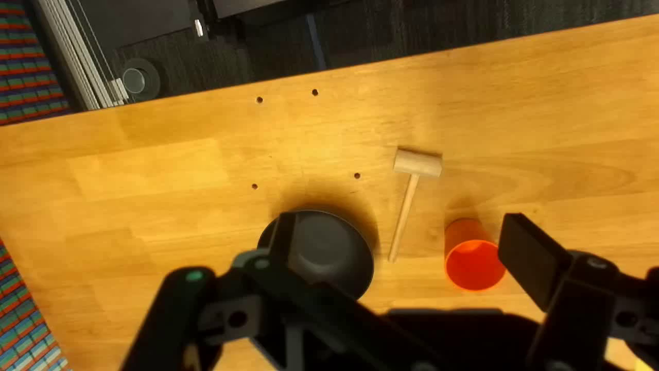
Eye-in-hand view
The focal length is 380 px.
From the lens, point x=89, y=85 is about 1303 millimeters away.
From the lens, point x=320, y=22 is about 1276 millimeters away.
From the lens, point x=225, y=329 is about 113 millimeters away.
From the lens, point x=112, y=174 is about 616 millimeters away.
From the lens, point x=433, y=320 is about 94 millimeters away.
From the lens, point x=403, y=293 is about 615 millimeters away.
